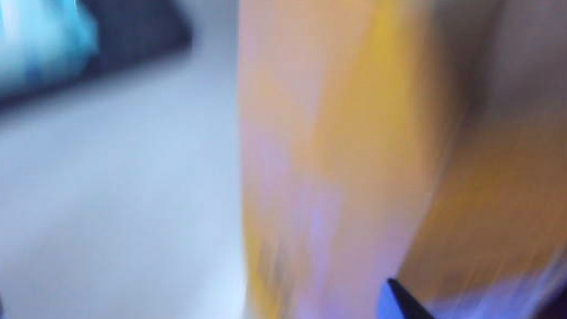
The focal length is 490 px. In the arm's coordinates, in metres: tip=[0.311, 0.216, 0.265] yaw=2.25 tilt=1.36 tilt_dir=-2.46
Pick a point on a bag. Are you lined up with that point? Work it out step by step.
Bag: pixel (338, 109)
Where the gripper would land, going straight down: below the picture
Offset right in the picture ~ 0.035 m
Offset up in the picture ~ 0.048 m
Picture right, in the arm's axes = (cos(yaw), sin(yaw)) = (cos(2.25), sin(2.25)) = (-0.628, 0.778)
Picture up, in the arm's axes = (-sin(yaw), cos(yaw)) = (-0.778, -0.628)
Move = offset right * picture right + offset up * picture up = 0.035 * (-0.628, 0.778) + 0.048 * (-0.778, -0.628) = (-0.059, -0.003) m
New position = tip + move = (0.311, 0.216) + (-0.059, -0.003) = (0.252, 0.213) m
Distance to move = sqrt((-0.059)**2 + (-0.003)**2) = 0.059 m
Lined up (within 0.02 m)? 0.059 >= 0.02, so no
